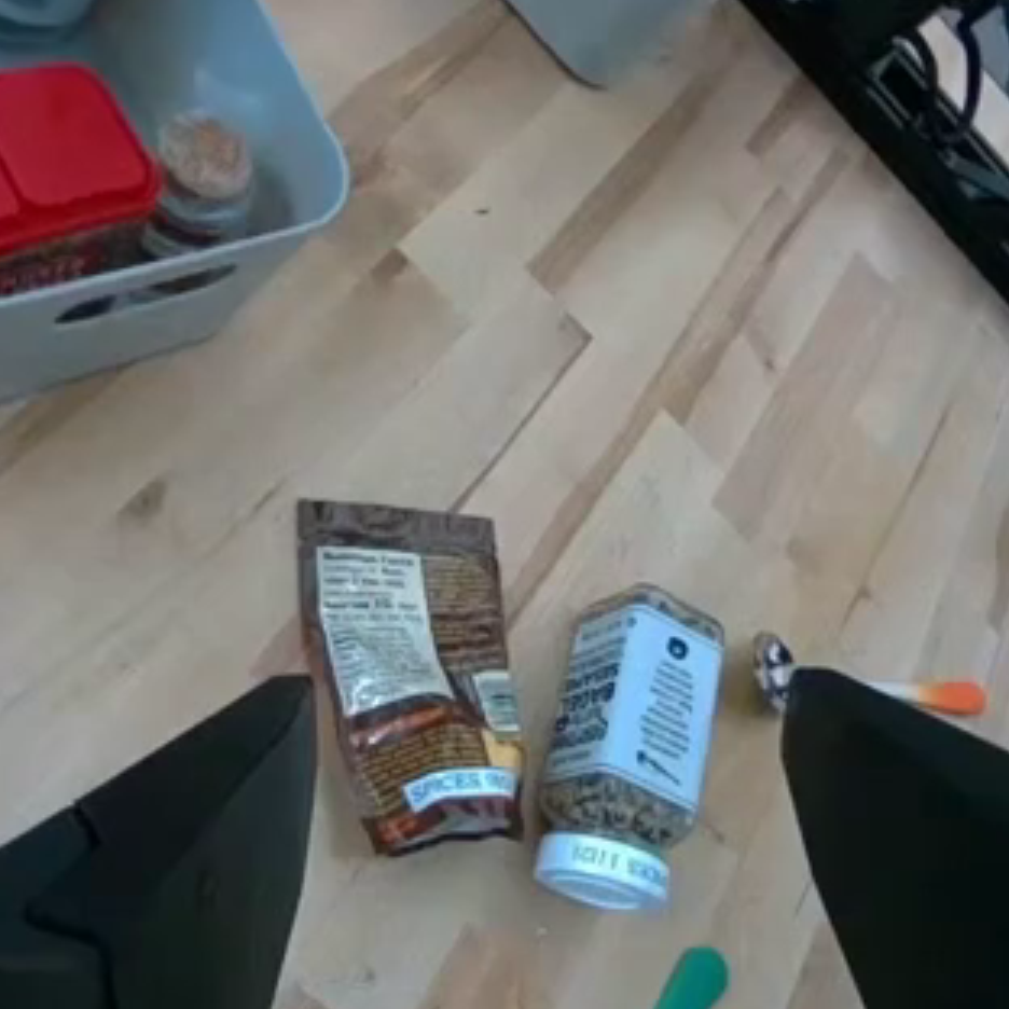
How much is the width of the spice jar? Tell me briefly. I'd estimate 5.5 cm.
How long is the spice jar at its longest point? Tell me briefly. Approximately 11.2 cm.
Tell me the distance from the camera to the red-lidded container. Tell me briefly. The camera is 26.1 cm from the red-lidded container.
Tell me the distance from the viewpoint to the spice jar. Tell me briefly. Close to 35.1 cm.
Range to the brown pouch? Tell me briefly. I'd estimate 33.8 cm.
